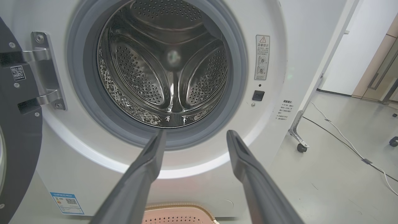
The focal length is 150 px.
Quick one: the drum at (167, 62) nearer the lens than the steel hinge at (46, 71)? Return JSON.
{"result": false}
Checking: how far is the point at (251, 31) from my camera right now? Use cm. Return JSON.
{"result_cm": 25.1}
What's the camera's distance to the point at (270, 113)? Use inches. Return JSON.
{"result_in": 12.5}
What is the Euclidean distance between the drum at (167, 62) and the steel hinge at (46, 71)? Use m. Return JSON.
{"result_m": 0.380}
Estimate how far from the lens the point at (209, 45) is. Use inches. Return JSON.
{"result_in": 21.8}
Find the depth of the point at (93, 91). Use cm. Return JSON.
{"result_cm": 29.5}
